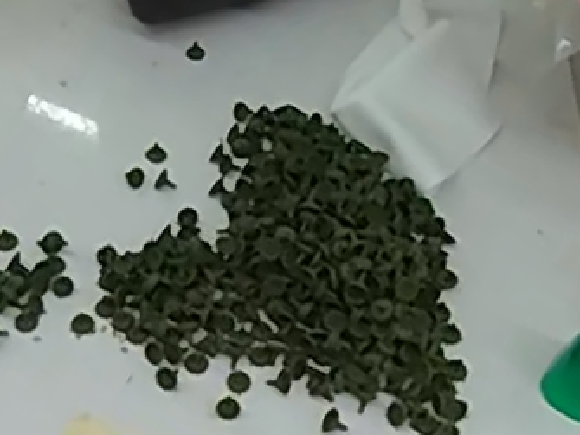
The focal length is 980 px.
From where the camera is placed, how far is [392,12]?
0.394 meters

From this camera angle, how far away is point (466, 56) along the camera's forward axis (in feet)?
1.241

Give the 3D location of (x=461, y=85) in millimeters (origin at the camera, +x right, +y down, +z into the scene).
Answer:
(63, -49, 370)

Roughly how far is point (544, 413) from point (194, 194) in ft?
0.433

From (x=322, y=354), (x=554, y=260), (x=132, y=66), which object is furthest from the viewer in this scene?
(x=132, y=66)

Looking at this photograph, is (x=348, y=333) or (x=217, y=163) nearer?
(x=348, y=333)

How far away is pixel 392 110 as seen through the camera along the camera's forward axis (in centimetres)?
35.2

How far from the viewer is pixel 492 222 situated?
13.47 inches

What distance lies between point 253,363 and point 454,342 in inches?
2.50

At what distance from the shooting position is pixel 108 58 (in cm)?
37.6

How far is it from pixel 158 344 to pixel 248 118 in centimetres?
9.8

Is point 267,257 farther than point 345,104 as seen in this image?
No

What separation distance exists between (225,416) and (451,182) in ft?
0.391

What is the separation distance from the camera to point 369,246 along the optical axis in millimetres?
306

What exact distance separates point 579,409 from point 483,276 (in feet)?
0.175

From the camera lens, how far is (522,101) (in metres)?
0.379

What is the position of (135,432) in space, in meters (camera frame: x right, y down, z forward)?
(-0.045, 0.062, 0.283)

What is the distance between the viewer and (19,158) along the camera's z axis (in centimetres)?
34.2

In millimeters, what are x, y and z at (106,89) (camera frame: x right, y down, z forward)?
(-69, -48, 364)

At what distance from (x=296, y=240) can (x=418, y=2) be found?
0.431 ft

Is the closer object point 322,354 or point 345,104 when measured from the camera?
point 322,354

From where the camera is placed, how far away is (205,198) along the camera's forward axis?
1.101 ft

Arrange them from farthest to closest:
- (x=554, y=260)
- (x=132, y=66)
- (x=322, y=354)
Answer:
(x=132, y=66) > (x=554, y=260) > (x=322, y=354)
